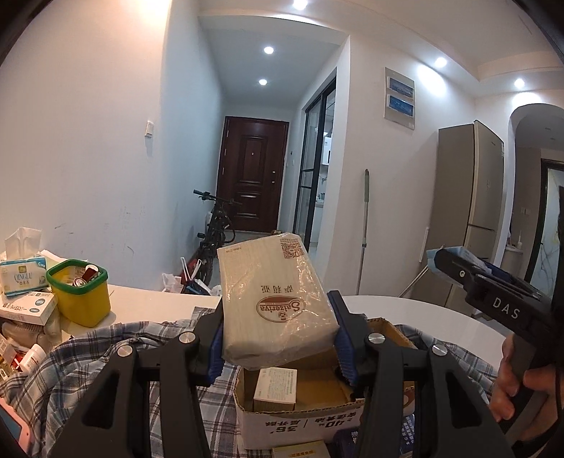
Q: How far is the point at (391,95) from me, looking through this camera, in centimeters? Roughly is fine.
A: 138
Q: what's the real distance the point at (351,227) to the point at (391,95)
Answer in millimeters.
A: 1147
